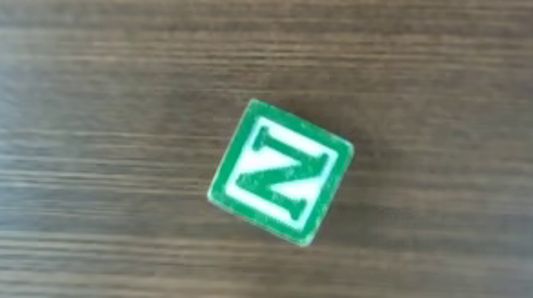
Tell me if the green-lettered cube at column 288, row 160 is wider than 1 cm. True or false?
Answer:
True
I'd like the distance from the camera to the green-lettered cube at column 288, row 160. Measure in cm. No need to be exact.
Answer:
15
